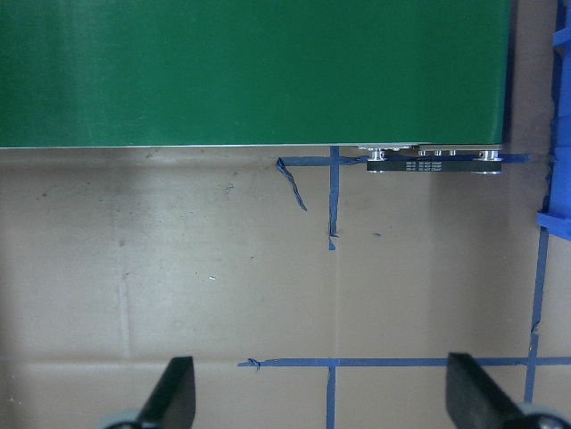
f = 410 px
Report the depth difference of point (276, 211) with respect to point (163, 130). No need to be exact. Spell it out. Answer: Eight centimetres
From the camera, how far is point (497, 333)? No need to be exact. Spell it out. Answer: Forty-nine centimetres
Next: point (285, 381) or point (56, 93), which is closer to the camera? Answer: Point (56, 93)
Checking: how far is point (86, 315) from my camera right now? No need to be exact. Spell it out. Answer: Forty-nine centimetres
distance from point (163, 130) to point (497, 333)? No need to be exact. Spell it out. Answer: Forty-four centimetres
